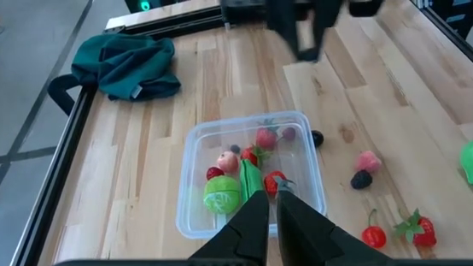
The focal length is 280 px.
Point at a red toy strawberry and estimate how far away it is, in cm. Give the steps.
Position in the image: (415, 227)
Edges: (409, 241), (430, 220)
Span in the image = sqrt((430 - 409)**2 + (241 - 220)**2) = 30 px
Physical span ~ 3.4 cm
Depth = focal length * physical span / span in the image = 280 * 3.4 / 30 = 31.7 cm
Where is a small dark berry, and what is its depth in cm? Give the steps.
Position in the image: (362, 180)
Edges: (353, 188), (368, 173)
Span in the image = sqrt((368 - 353)**2 + (188 - 173)**2) = 21 px
Physical span ~ 2.8 cm
Depth = focal length * physical span / span in the image = 280 * 2.8 / 21 = 37.3 cm
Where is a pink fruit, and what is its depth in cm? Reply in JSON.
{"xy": [227, 161], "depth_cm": 41.8}
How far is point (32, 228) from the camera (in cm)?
42.1
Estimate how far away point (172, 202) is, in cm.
41.6
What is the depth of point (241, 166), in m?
0.412
